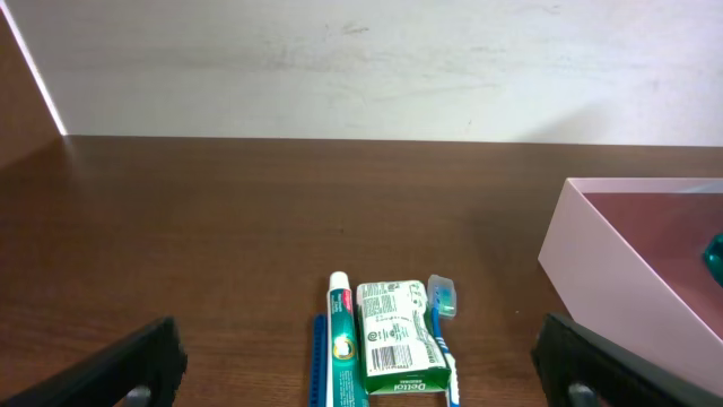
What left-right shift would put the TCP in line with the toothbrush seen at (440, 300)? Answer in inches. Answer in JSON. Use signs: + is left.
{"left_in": -2.6}
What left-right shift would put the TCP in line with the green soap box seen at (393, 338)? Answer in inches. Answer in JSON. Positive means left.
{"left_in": -0.9}
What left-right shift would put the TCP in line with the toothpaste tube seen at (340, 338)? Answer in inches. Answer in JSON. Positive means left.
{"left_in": 0.6}
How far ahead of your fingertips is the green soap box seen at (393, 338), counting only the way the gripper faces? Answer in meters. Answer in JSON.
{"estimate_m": 0.114}
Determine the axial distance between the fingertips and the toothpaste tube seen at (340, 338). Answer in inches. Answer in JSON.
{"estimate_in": 4.9}
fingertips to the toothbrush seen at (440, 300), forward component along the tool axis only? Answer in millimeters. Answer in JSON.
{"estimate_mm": 171}
